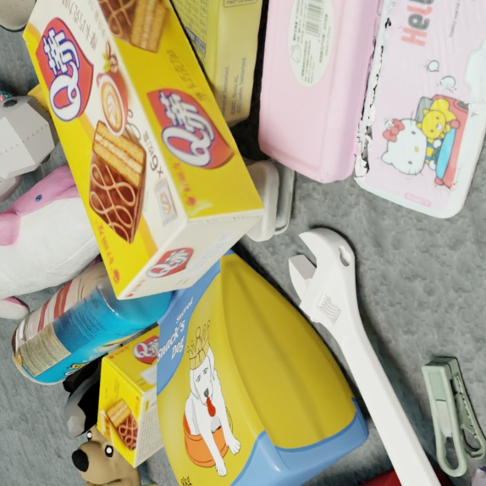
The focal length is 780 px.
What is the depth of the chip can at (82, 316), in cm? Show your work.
Opposite edges: (33, 381), (171, 291)
Actual size across the line of sight ≈ 16.0 cm
Apparent size = sqrt((171 - 33)^2 + (381 - 291)^2) = 165 px
Depth = focal length * actual size / apparent size = 780 * 16.0 / 165 = 75.6 cm
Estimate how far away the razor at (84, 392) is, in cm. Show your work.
Opposite edges: (83, 366), (78, 436)
Actual size across the line of sight ≈ 7.3 cm
Apparent size = sqrt((83 - 78)^2 + (436 - 366)^2) = 70 px
Depth = focal length * actual size / apparent size = 780 * 7.3 / 70 = 81.3 cm
